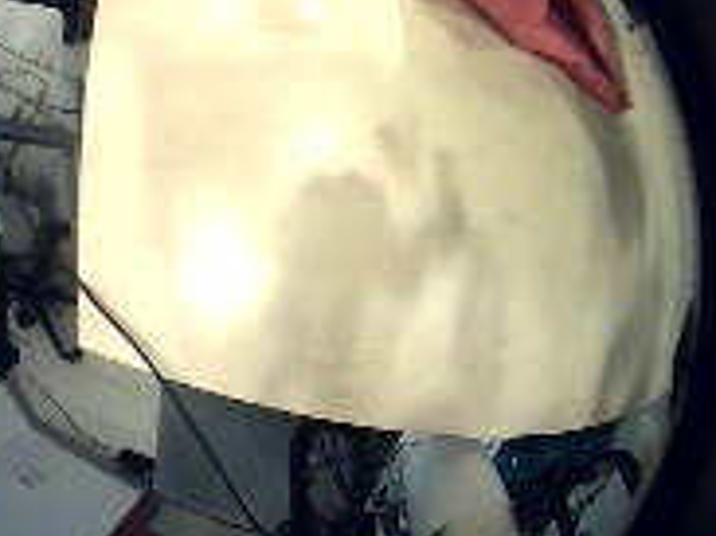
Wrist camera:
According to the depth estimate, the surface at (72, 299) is 831 millimetres from the camera.
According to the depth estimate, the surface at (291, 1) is 204 millimetres from the camera.
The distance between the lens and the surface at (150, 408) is 1001 millimetres.
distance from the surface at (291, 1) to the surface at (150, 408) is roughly 1442 millimetres
